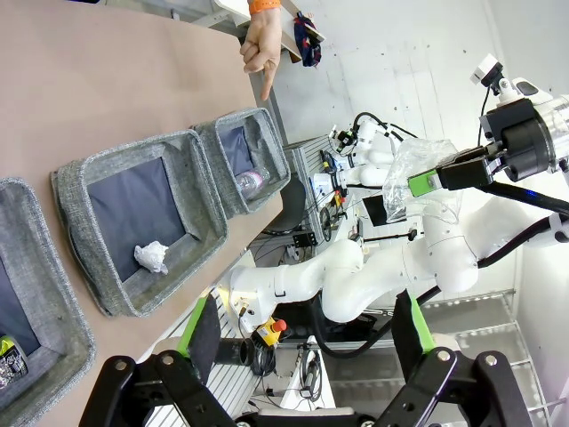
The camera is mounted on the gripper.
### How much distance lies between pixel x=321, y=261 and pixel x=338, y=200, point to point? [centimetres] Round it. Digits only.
152

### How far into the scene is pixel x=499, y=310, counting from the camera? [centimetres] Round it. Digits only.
322

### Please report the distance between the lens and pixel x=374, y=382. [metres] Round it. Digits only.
2.98

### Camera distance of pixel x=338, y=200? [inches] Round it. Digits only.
94

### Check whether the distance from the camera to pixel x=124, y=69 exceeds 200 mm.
Yes

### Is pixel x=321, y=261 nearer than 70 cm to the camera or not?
No

